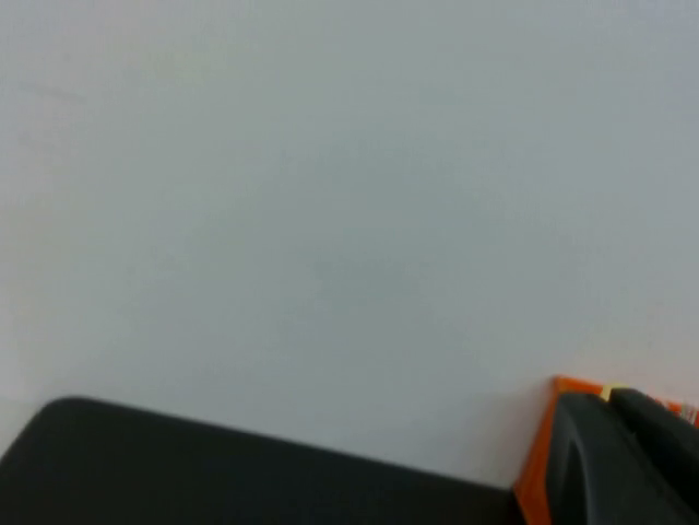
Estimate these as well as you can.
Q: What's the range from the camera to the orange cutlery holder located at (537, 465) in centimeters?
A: 64.1
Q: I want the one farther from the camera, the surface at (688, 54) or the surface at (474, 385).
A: surface at (474, 385)
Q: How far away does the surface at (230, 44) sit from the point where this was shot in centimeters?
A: 51.7
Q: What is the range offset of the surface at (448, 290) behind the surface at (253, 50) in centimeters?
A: 8.4
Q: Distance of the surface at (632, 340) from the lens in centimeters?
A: 62.4
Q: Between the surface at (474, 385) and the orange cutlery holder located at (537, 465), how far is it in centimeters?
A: 9.9
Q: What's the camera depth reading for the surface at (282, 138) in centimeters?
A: 54.7
